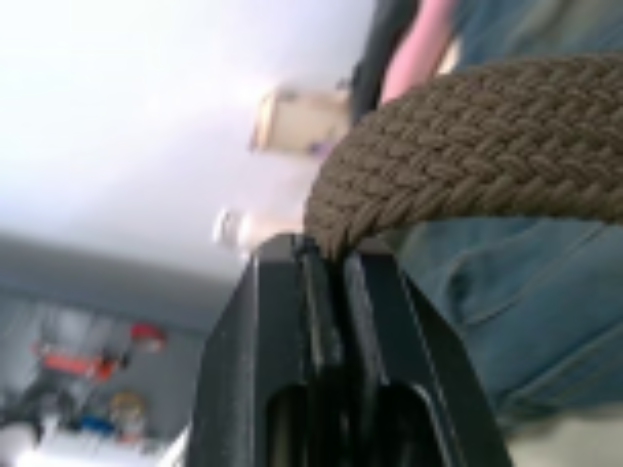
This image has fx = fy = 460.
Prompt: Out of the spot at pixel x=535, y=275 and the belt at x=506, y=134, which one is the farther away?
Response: The spot at pixel x=535, y=275.

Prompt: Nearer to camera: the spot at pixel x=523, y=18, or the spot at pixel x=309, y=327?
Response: The spot at pixel x=309, y=327.

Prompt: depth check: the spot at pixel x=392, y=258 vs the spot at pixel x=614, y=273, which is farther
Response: The spot at pixel x=614, y=273.

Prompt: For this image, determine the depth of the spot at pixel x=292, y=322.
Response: 2.4 in.

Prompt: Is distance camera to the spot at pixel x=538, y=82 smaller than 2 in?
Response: No.

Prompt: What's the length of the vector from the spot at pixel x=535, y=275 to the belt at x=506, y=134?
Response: 8.1 in.

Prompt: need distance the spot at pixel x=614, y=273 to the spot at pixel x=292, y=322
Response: 7.3 in.

